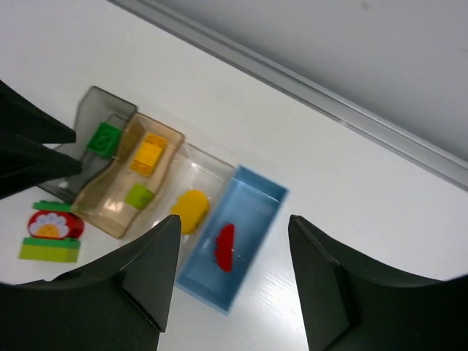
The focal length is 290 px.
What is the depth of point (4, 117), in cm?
22.4
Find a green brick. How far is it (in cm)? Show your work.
Pixel: (103, 142)
Edge pixels: (98, 153), (113, 125)
Span in the image = sqrt((113 - 98)**2 + (153 - 125)**2) = 32 px
Real span ~ 4.8 cm
Depth = focal length * real span / span in the image = 290 * 4.8 / 32 = 43.5 cm
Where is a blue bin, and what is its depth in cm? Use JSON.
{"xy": [252, 199], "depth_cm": 42.9}
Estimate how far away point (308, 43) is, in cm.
44.9
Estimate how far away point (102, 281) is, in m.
0.065
